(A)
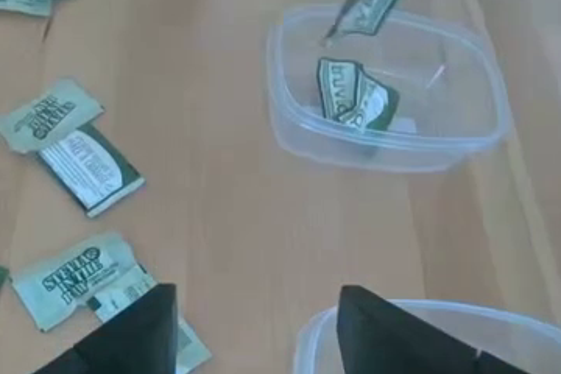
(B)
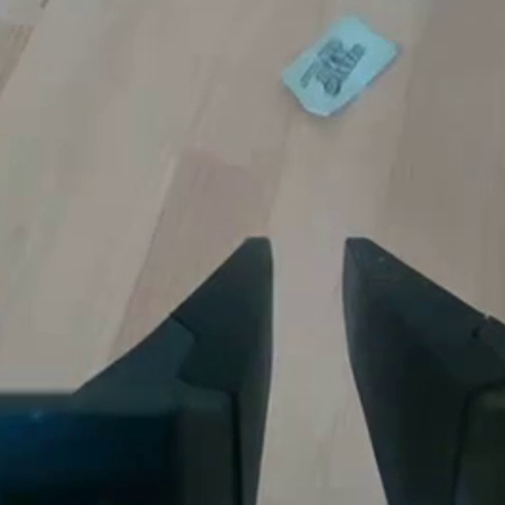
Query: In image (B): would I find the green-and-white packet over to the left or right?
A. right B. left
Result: A. right
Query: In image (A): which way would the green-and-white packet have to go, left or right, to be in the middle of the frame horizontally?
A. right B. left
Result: A. right
